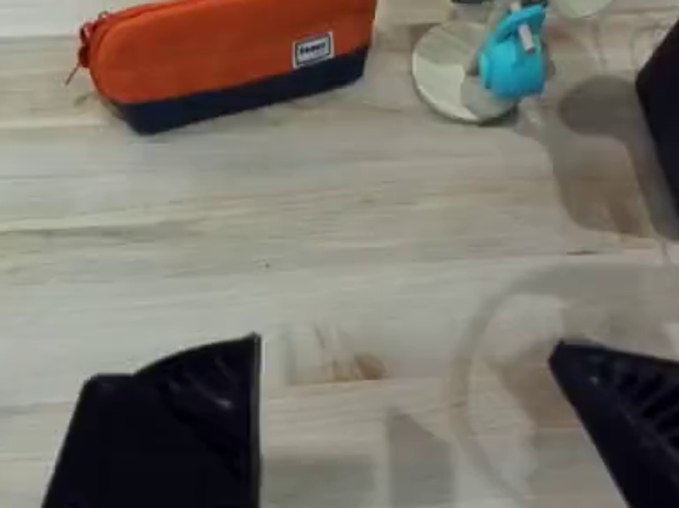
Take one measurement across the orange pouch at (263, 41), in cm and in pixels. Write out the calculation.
Actual size: about 22.9 cm
Opposite edges: (94, 81), (373, 16)
Size in pixels = sqrt((373 - 94)^2 + (81 - 16)^2) = 286 px
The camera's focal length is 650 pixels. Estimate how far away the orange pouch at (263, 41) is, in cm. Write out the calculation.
Distance = focal length * actual size / size in pixels = 650 * 22.9 / 286 = 52.0 cm
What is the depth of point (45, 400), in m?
0.476
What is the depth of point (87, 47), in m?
0.490
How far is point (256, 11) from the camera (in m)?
0.478
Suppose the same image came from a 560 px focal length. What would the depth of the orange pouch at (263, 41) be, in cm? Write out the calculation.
Distance = focal length * actual size / size in pixels = 560 * 22.9 / 286 = 44.8 cm
